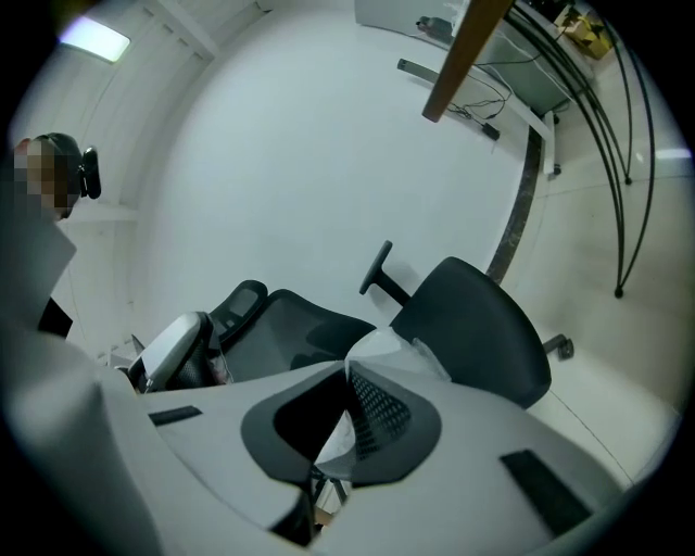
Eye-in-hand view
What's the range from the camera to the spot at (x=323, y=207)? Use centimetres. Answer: I'd estimate 69.4 cm.
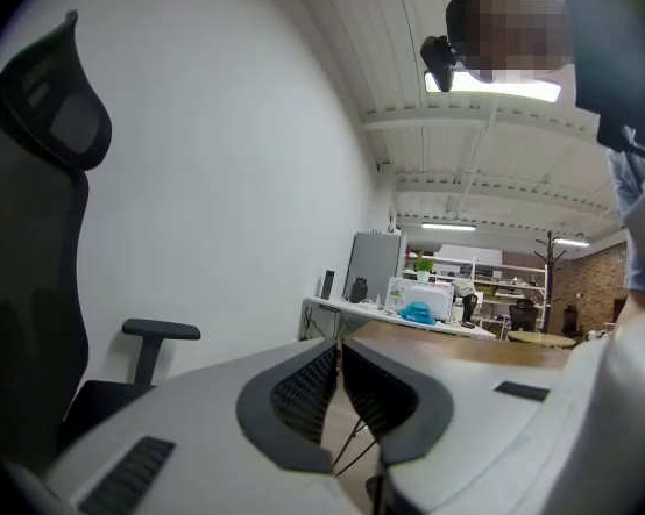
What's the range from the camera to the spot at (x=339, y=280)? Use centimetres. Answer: I'd estimate 168.0 cm.
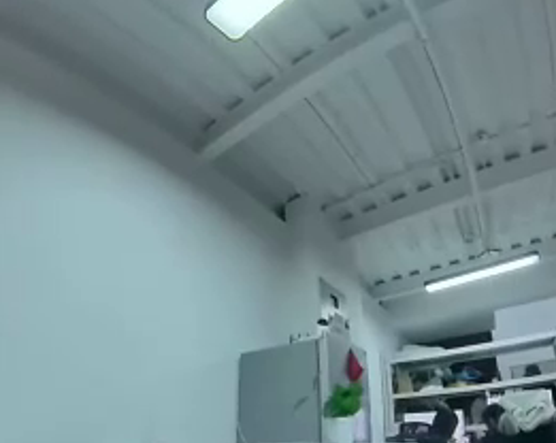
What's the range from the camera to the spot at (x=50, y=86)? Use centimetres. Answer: I'd estimate 137.5 cm.
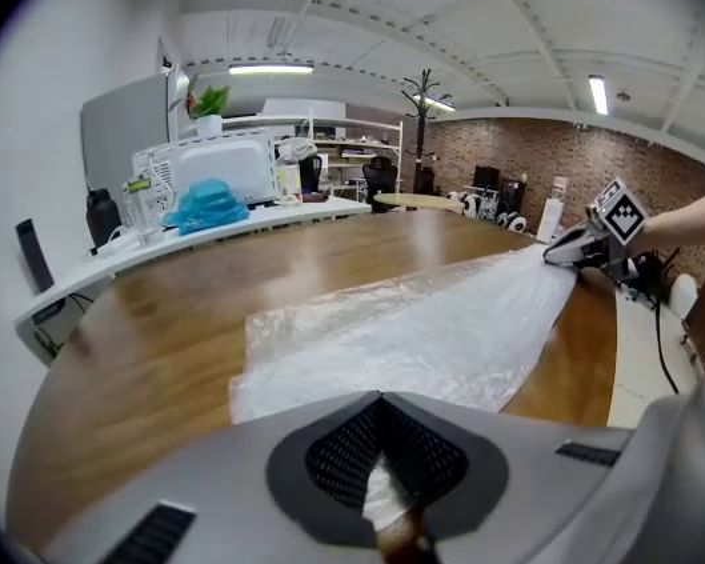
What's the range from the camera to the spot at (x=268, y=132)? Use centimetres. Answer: I'd estimate 54.5 cm.
